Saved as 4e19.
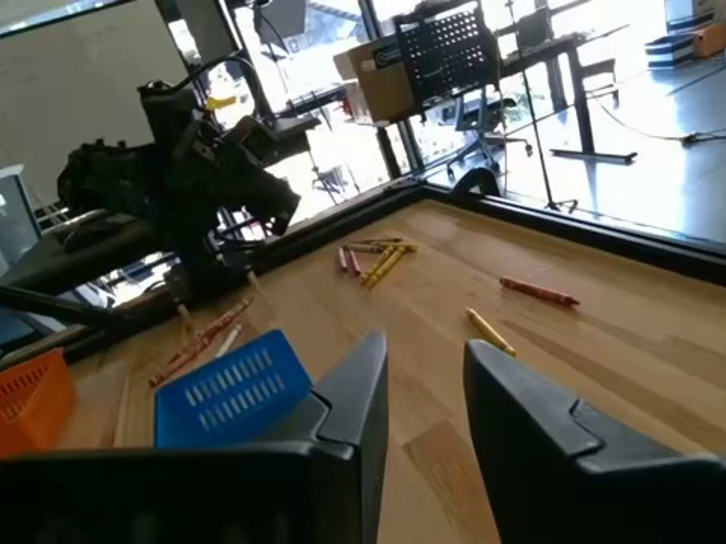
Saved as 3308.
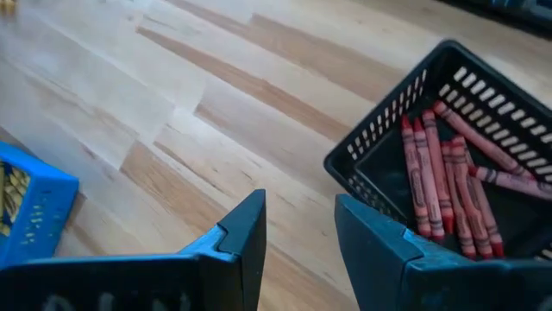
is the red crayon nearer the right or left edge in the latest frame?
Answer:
Right
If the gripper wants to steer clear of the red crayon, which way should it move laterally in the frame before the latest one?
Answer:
Left
